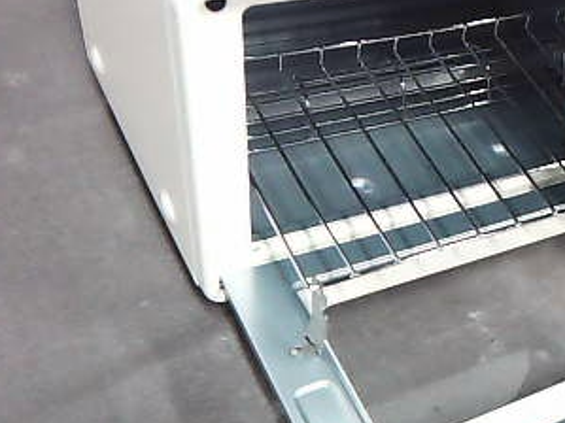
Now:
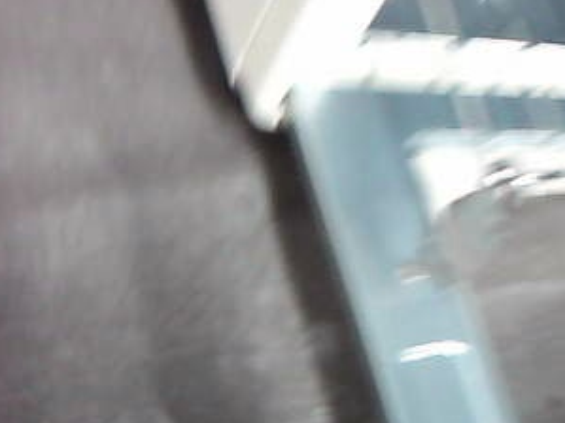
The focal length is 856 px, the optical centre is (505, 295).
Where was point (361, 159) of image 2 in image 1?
[267, 304]
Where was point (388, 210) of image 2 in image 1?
[285, 325]
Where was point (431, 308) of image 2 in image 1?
[314, 368]
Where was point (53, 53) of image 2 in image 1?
[115, 304]
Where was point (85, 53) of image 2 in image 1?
[131, 298]
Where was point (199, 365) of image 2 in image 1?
out of view
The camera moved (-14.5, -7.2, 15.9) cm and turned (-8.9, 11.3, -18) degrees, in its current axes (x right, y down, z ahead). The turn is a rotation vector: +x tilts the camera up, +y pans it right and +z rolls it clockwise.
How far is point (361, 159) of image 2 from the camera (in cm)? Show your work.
Same point in image 1: (267, 304)
Lens distortion: small
With the camera's turn undone = (267, 304) rotated by (8.9, -11.3, 18) degrees = (100, 57)
Parallax in x = 100 - 361 = -261 px
Pixels from centre = 100 - 505 = -405 px
Depth = (focal length * move right - pixels from centre * move ahead) / parallax = (856 * (-14.5) - (-405) * 15.9) / (-261) = (-12412 - (-6439.5)) / (-261) = -5972.5 / (-261) = 22.9 cm
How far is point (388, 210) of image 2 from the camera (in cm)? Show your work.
Same point in image 1: (285, 325)
Lens distortion: small
With the camera's turn undone = (285, 325) rotated by (8.9, -11.3, 18) degrees = (114, 86)
Parallax in x = 114 - 388 = -274 px
Pixels from centre = 114 - 505 = -391 px
Depth = (focal length * move right - pixels from centre * move ahead) / parallax = (856 * (-14.5) - (-391) * 15.9) / (-274) = (-12412 - (-6216.9)) / (-274) = -6195.1 / (-274) = 22.6 cm
